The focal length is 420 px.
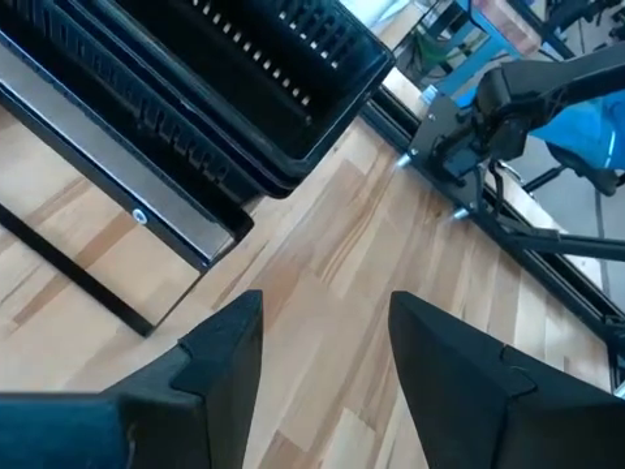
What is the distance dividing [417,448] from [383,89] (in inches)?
18.03

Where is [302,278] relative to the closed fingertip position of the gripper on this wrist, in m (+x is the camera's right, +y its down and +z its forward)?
(-0.015, 0.020, 0.280)

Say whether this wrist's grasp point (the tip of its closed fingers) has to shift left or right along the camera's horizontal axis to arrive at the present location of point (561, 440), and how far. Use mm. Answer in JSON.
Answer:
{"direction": "right", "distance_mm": 24}

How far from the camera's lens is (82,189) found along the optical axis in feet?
1.030

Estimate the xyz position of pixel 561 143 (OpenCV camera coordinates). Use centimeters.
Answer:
(115.8, -42.1, 199.5)

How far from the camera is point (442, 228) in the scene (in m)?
0.551

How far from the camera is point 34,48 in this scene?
0.469ft

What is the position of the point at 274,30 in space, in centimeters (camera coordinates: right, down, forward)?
(-1.9, -10.3, 21.2)

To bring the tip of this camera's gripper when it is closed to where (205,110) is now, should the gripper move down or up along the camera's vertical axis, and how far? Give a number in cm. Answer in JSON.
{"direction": "up", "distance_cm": 5.7}

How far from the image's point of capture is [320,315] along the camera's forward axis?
1.246ft

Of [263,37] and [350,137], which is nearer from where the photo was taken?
[263,37]

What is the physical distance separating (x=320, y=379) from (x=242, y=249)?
5.07 inches

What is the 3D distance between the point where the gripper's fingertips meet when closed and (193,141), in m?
0.073

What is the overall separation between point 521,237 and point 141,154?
1.864 ft

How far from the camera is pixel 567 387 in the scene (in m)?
0.062

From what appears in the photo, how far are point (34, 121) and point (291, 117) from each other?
0.383 feet

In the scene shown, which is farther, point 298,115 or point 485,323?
point 485,323

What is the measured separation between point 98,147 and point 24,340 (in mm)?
156

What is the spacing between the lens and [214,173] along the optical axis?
14.5cm

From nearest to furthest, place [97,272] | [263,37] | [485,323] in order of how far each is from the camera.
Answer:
[263,37] < [97,272] < [485,323]

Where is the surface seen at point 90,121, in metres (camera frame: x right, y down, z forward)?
(-0.091, -0.046, 0.168)

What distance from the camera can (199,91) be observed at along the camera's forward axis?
4.77 inches

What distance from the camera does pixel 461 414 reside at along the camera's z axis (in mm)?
72

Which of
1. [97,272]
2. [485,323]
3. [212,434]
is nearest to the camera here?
[212,434]

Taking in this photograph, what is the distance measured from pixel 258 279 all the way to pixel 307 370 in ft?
0.283

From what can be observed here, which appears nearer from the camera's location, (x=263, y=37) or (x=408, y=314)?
(x=408, y=314)

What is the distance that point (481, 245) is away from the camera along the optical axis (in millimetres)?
583
